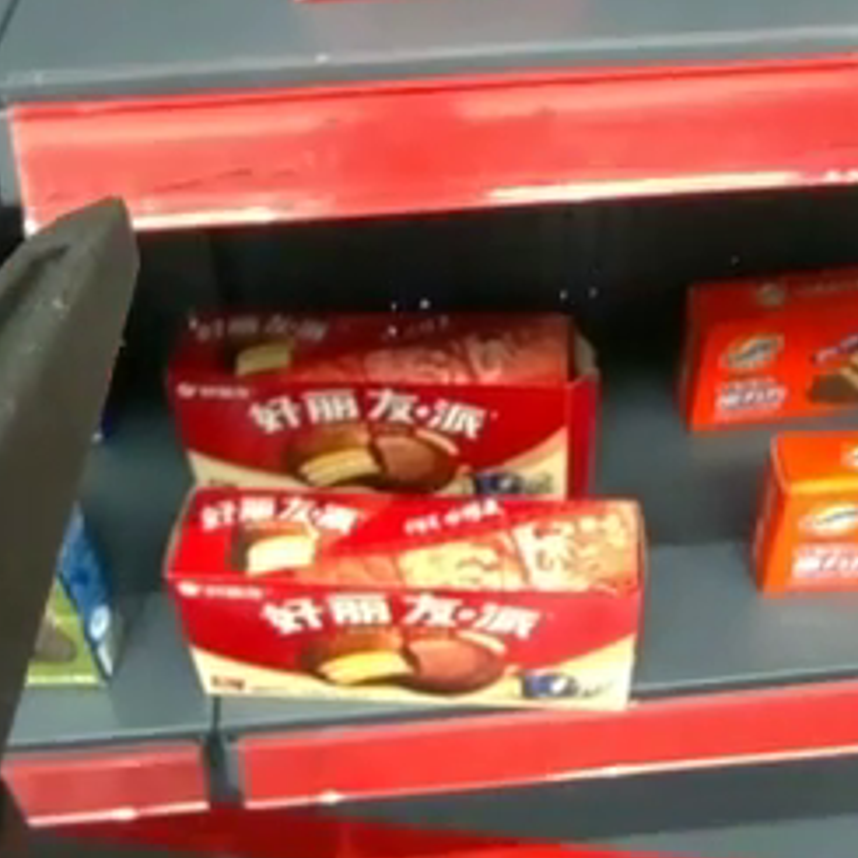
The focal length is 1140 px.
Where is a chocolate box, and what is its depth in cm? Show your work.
Position in the image: (414, 404)
Endpoints: (173, 406), (593, 406)
Size in the image = 593 − 173 = 420 px
Real size ≈ 24.4 cm
Distance = focal length × real size ÷ size in the image = 1140 × 24.4 ÷ 420 = 66.2 cm
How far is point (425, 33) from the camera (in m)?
0.361
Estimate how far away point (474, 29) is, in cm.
36.2
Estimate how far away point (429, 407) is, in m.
0.651
